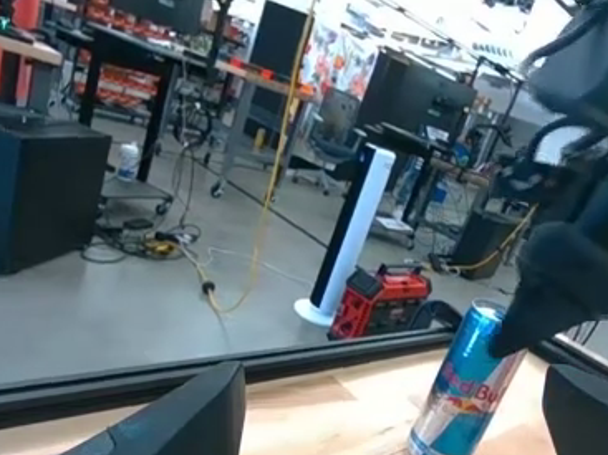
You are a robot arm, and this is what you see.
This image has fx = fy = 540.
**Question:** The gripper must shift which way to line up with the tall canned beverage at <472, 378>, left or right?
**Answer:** right

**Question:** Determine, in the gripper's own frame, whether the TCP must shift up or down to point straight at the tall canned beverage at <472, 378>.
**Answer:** down

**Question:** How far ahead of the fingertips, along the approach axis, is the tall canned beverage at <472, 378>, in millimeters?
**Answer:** 247

